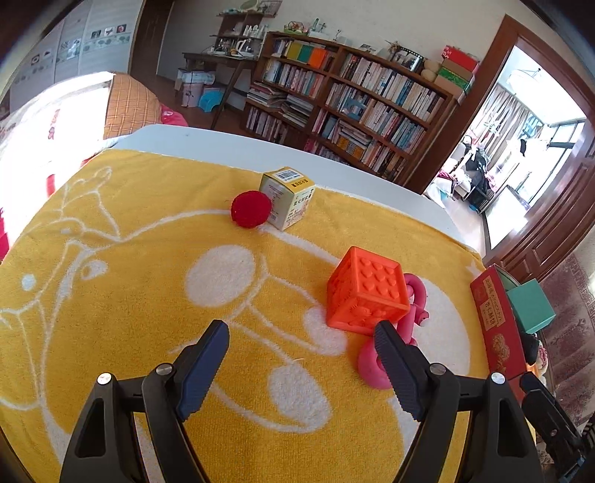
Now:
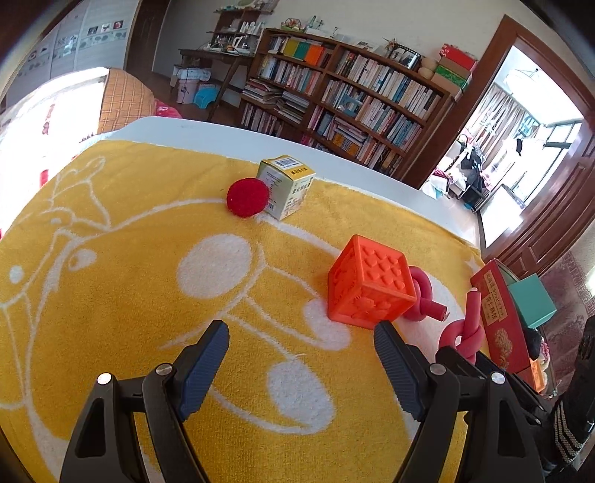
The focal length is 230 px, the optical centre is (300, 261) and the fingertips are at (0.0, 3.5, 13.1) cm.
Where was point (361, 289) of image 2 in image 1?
[357, 299]
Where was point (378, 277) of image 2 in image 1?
[373, 287]
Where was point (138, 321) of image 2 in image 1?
[149, 328]
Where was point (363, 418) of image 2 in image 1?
[357, 419]
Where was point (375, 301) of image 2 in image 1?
[370, 310]
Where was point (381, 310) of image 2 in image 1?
[377, 318]
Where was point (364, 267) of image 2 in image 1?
[360, 278]
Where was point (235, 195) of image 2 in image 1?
[239, 208]
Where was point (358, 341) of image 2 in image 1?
[354, 347]
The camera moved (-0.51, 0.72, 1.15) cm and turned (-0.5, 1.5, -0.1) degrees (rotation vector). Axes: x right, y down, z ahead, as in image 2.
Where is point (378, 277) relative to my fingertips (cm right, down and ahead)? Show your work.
In image 1: (373, 287)
Lens distortion: small
Corrected for the turn = (373, 287) rotated by (0.5, -1.5, 0.1) degrees = (366, 285)
Disparity in x = 366 - 378 = -12 px
Pixels from centre = 366 - 300 = 66 px
Depth = (focal length · move right - pixels from centre · move ahead) / disparity = (230 · (-0.51) - 66 · 1.15) / (-12) = (-117.3 - 75.9) / (-12) = -193.2 / (-12) = 16.1 cm
Right of the camera ≈ 5.7 cm
Down from the camera ≈ 1.1 cm
From the fingertips = (right, down, depth) - fingertips = (5.7, 1.1, 16.1) - (0.0, 3.5, 13.1) = (5.7, -2.4, 3.0) cm
Between the fingers? no
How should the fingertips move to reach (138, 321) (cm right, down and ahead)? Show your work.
In image 1: (149, 328)
Lens distortion: too large to triangulate
Estimated depth ≈ 12.4 cm
Right of the camera ≈ -11.1 cm
Down from the camera ≈ 4.1 cm
From the fingertips = (right, down, depth) - fingertips = (-11.1, 4.1, 12.4) - (0.0, 3.5, 13.1) = (-11.1, 0.6, -0.7) cm
Between the fingers? no
